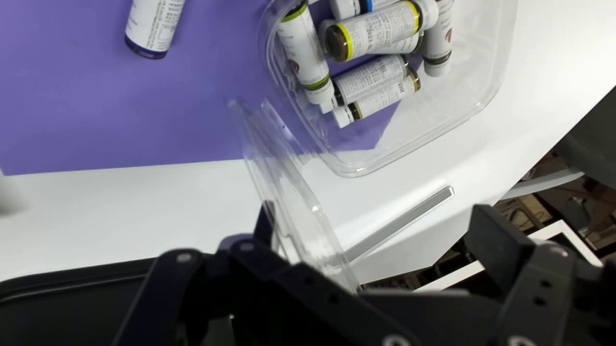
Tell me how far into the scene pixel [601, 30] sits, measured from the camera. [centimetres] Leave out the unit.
37.5
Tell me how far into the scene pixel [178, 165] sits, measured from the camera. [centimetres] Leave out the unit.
31.2
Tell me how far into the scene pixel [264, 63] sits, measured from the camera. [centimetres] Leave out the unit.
26.2
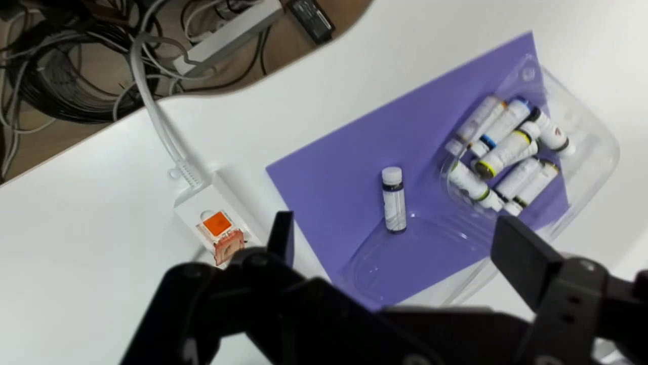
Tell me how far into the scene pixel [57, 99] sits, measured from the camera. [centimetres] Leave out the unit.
99.3
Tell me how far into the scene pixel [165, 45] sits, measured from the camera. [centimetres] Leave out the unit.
98.5
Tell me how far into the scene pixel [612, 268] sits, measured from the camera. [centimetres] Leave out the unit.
56.4
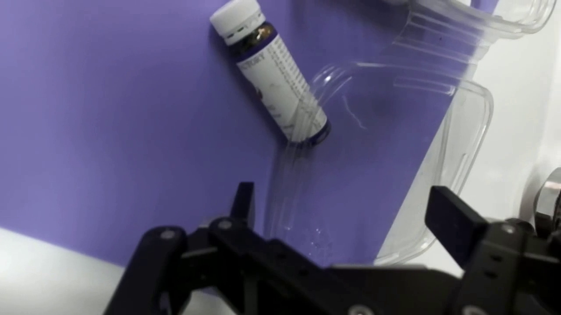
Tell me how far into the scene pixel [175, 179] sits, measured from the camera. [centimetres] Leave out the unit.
15.4
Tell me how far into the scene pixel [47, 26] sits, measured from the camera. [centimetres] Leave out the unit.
11.9
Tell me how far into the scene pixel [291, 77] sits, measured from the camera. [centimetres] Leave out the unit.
14.8
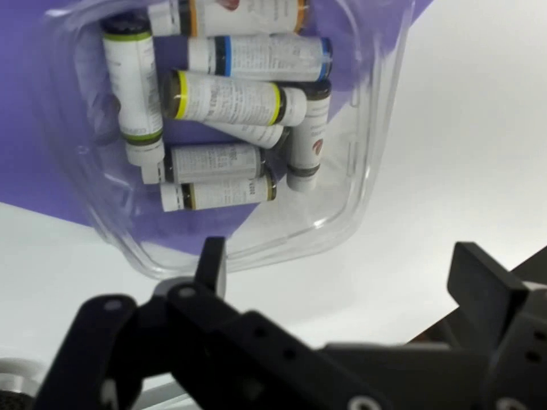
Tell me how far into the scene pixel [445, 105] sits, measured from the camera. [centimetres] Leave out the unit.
30.3
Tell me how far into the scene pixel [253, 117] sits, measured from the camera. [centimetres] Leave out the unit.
21.9
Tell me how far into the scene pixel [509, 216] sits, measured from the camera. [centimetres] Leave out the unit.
42.0
